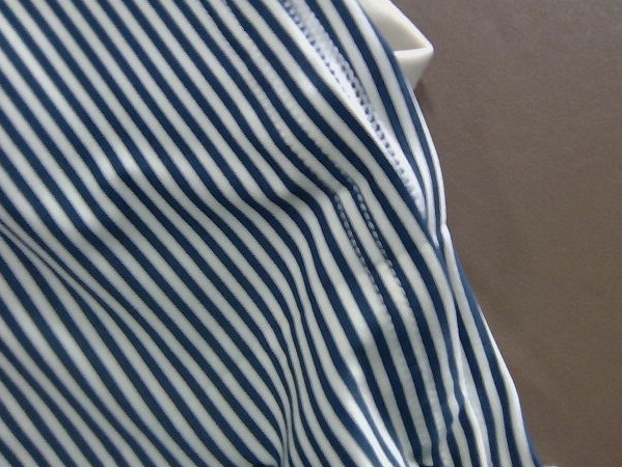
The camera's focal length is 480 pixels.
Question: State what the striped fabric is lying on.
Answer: The striped fabric is lying on a plain brown surface.

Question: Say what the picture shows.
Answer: The picture shows a close-up of wrinkled navy and white striped fabric on a brown surface, with a small off-white piece sticking out behind it.

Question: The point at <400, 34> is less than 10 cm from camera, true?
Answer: No

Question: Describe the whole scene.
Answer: A piece of navy and white striped fabric with visible stitching and some wrinkles covers most of the view. It lies on a plain brown surface, which shows along the right side. A small off-white piece pokes out from behind the fabric near the top.

